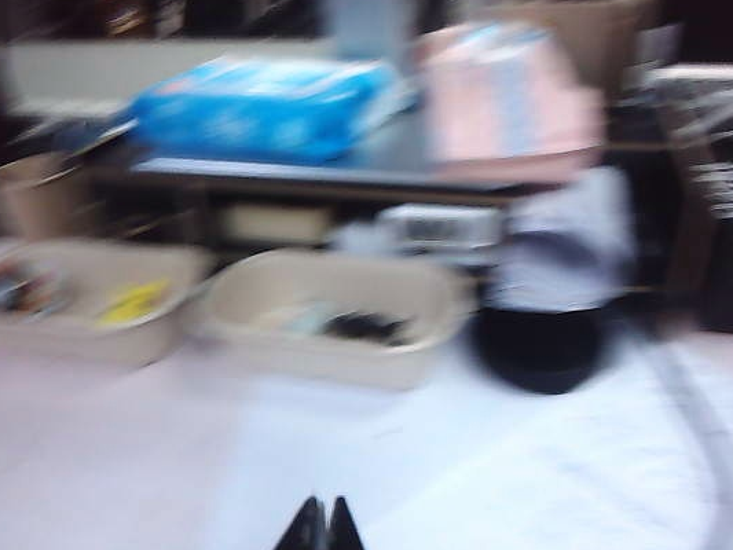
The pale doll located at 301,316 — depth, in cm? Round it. It's roughly 50 centimetres from the lens.
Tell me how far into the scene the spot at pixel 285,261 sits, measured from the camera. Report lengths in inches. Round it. Looks like 20 inches.
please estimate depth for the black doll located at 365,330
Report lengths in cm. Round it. Maybe 47 centimetres.
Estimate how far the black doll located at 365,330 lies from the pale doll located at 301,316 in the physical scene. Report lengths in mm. About 63 millimetres.
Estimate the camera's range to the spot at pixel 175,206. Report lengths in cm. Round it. Maybe 51 centimetres.
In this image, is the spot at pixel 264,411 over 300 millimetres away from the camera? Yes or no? Yes
